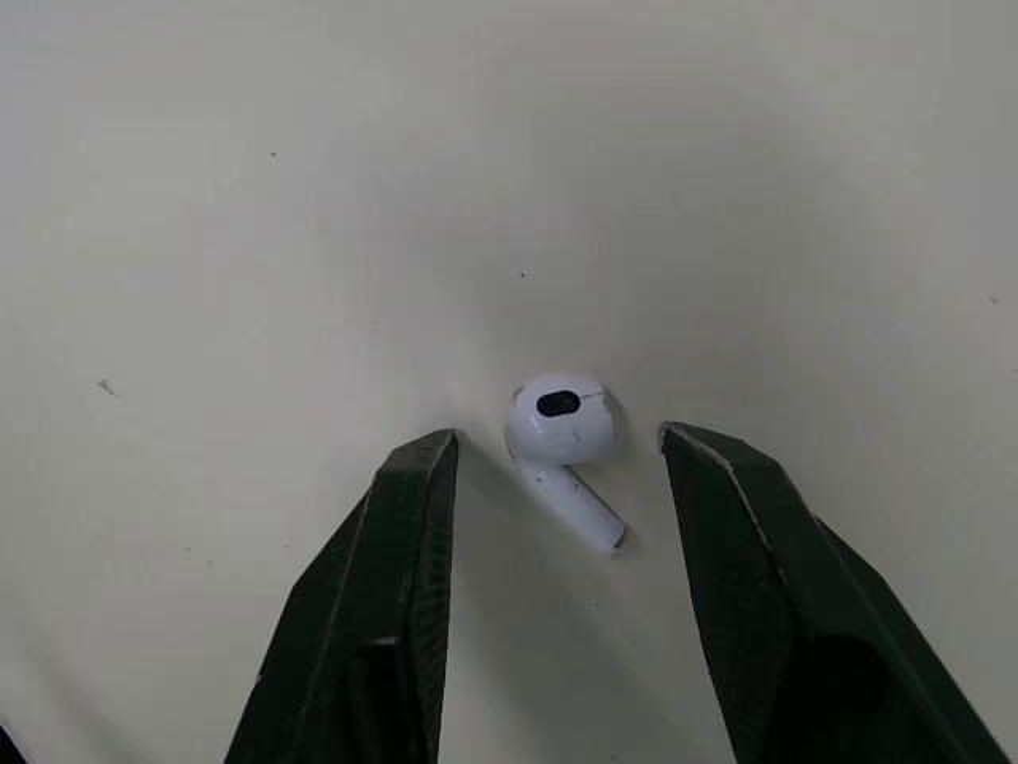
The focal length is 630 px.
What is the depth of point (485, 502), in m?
0.103
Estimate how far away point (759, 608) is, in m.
0.066
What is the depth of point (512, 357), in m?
0.102
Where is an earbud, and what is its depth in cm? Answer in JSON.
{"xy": [560, 422], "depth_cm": 9.9}
